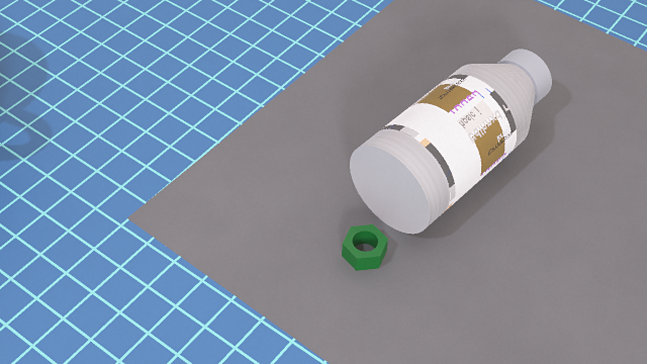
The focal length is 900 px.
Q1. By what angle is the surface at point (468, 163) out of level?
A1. about 62°

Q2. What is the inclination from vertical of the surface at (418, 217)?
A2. about 0°

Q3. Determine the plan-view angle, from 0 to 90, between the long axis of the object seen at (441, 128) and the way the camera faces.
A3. about 43°

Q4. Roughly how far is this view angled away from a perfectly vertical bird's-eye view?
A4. about 41°

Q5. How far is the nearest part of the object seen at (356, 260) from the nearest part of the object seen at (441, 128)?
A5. about 1.1 centimetres

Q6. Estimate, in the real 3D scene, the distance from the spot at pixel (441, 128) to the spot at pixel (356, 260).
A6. about 7.4 centimetres

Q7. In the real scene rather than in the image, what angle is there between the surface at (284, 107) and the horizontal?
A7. about 0°

